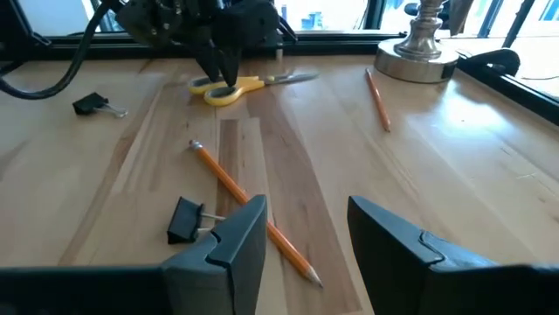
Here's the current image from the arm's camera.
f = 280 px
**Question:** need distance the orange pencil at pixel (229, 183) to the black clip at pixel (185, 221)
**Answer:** 0.051 metres

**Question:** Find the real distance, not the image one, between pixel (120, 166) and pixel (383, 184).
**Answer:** 0.237 metres

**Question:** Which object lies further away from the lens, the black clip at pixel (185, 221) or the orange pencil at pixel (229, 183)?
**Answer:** The orange pencil

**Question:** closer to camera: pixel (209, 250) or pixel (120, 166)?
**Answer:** Pixel (209, 250)

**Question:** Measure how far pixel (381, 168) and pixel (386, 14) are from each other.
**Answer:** 3.501 metres

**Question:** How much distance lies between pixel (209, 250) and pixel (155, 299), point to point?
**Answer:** 0.028 metres

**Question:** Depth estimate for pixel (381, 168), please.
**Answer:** 0.265 metres

